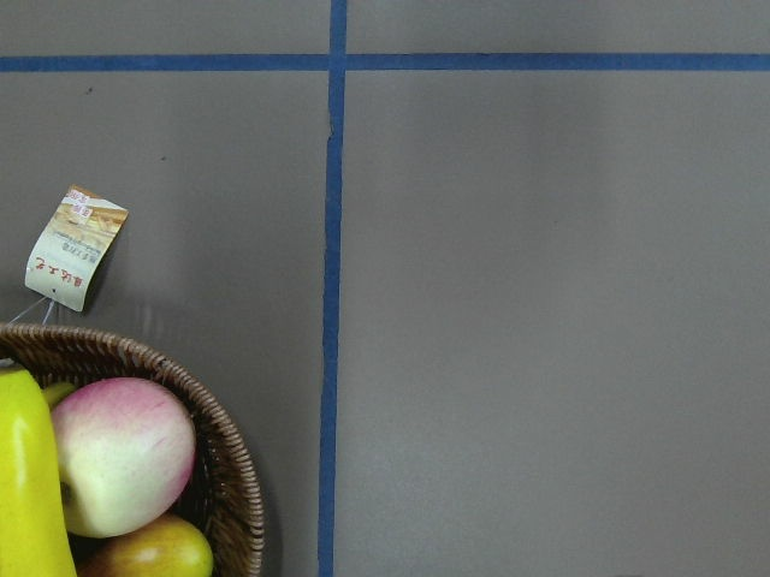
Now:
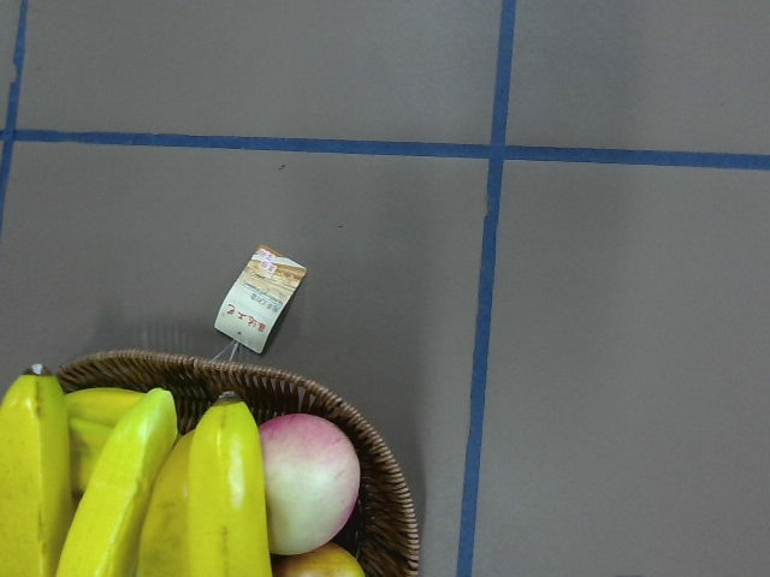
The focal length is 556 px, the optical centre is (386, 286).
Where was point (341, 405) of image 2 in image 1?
[163, 365]
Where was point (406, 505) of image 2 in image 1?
[245, 468]
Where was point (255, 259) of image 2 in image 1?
[66, 202]
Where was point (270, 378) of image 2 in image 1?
[80, 339]
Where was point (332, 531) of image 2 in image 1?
[158, 507]
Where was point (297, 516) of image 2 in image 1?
[104, 495]
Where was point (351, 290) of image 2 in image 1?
[182, 232]
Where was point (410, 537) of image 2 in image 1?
[252, 503]
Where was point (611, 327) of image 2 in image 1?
[470, 256]
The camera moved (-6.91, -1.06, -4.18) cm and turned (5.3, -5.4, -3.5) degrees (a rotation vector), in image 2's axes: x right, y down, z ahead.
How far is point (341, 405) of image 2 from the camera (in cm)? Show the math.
Match in image 1: (163, 365)
Lens distortion: small
Corrected for the turn = (163, 365) rotated by (-5.3, 5.4, 3.5) degrees = (213, 403)
Shift in x = 213 - 341 = -128 px
Pixels from centre = 213 - 386 = -173 px
Depth = (focal length * move right - pixels from centre * move ahead) / shift = (556 * (-6.91) - (-173) * (-4.18)) / (-128) = (-3841.96 - 723.14) / (-128) = -4565.1 / (-128) = 35.7 cm
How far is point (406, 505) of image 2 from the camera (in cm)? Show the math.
Match in image 1: (245, 468)
Lens distortion: small
Corrected for the turn = (245, 468) rotated by (-5.3, 5.4, 3.5) degrees = (283, 515)
Shift in x = 283 - 406 = -123 px
Pixels from centre = 283 - 386 = -103 px
Depth = (focal length * move right - pixels from centre * move ahead) / shift = (556 * (-6.91) - (-103) * (-4.18)) / (-123) = (-3841.96 - 430.54) / (-123) = -4272.5 / (-123) = 34.7 cm
